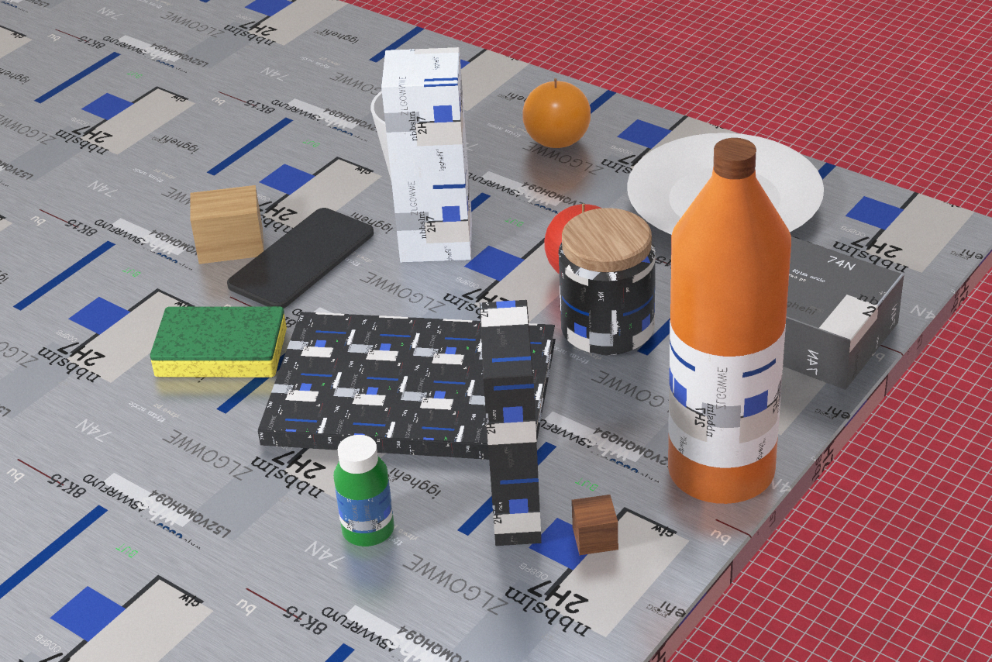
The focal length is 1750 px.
How far from the camera would you say point (462, 385) is, in meters? Leave out the unit. -> 1.51
Estimate depth: the jar at (607, 281). (in meters) Leave out the unit. -> 1.50
Need the camera-distance difference: the block at (226, 224) minus point (413, 618). (in meters) Leave out the unit. -> 0.34
I want to know how far the bottle at (727, 333) is from the jar at (607, 281). (in meters) Leave out the unit. -> 0.22
What's the z-distance of point (156, 8) from the camera, in meters? Leave out the unit. -> 2.10
For this image, determine the depth of point (871, 144). (in meters) Leave out the unit. -> 3.38
point (563, 262) vs the bottle at (727, 333), which is further away -> point (563, 262)
